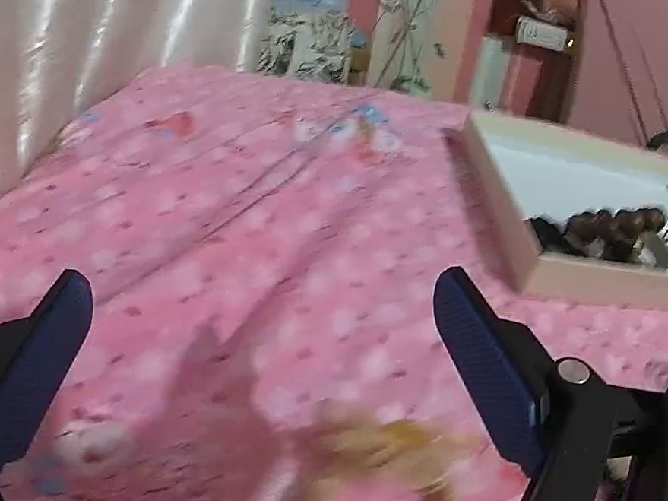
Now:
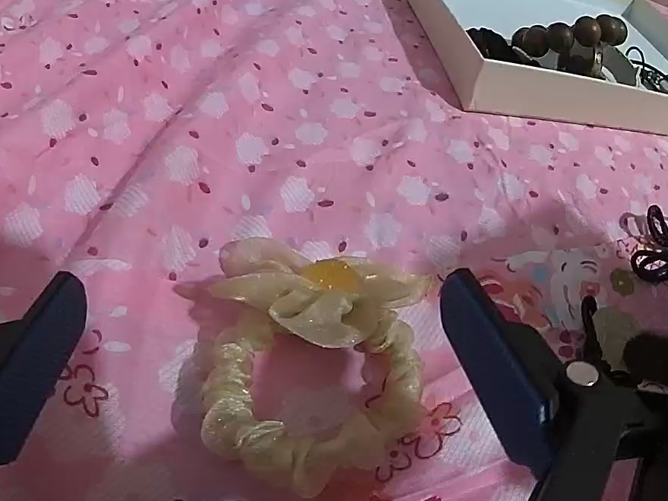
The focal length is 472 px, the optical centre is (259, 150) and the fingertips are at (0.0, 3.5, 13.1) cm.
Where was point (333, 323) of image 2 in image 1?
[400, 469]
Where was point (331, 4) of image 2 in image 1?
[413, 185]
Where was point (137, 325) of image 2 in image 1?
[250, 460]
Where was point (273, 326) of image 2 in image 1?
[355, 468]
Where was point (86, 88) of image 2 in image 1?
[213, 253]
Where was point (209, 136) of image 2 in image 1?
[312, 311]
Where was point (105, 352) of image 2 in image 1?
[224, 480]
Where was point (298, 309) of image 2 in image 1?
[374, 457]
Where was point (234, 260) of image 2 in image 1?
[327, 415]
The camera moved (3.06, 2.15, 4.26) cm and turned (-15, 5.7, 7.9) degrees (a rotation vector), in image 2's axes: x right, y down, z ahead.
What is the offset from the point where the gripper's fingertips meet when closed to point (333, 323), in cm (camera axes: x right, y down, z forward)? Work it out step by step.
In image 1: (400, 469)
Lens distortion: too large to triangulate
Depth by eye ≈ 11.5 cm
Right of the camera ≈ 1.9 cm
Down from the camera ≈ 4.5 cm
From the fingertips = (right, down, depth) − fingertips = (1.9, 4.5, 11.5) − (0.0, 3.5, 13.1) = (1.9, 1.0, -1.6) cm
Between the fingers? yes
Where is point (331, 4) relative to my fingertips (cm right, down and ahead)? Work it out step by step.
In image 1: (413, 185)
Lens distortion: too large to triangulate
Depth by eye ≈ 32.2 cm
Right of the camera ≈ 5.2 cm
Down from the camera ≈ -10.4 cm
From the fingertips = (right, down, depth) − fingertips = (5.2, -10.4, 32.2) − (0.0, 3.5, 13.1) = (5.2, -13.9, 19.1) cm
Between the fingers? no
